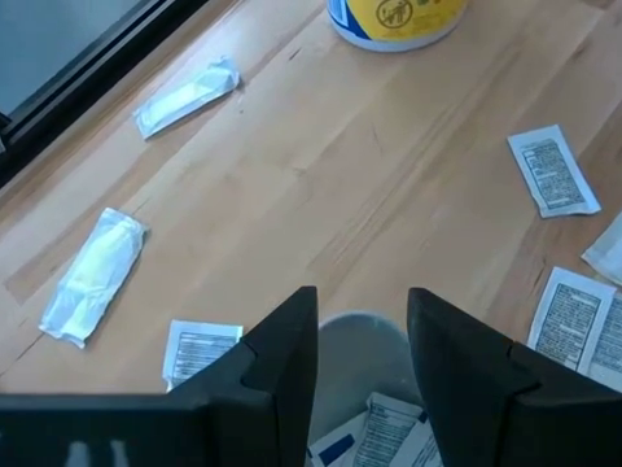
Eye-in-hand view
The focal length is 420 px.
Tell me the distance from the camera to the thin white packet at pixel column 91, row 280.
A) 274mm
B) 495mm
A
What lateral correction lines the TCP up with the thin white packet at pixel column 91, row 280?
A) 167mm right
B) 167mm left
B
